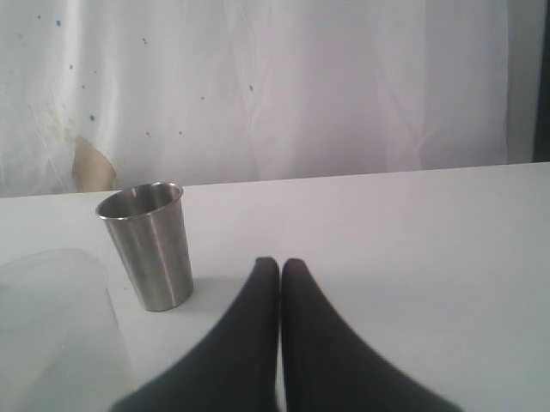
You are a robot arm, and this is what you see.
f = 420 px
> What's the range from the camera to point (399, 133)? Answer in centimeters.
The camera is 75.7 cm from point (399, 133).
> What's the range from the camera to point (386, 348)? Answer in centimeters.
The camera is 34.0 cm from point (386, 348).
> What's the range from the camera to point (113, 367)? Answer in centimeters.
The camera is 30.8 cm from point (113, 367).
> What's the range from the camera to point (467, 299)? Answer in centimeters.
The camera is 38.2 cm from point (467, 299).
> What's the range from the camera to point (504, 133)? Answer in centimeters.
The camera is 71.8 cm from point (504, 133).
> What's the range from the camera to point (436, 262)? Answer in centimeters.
The camera is 44.5 cm from point (436, 262).
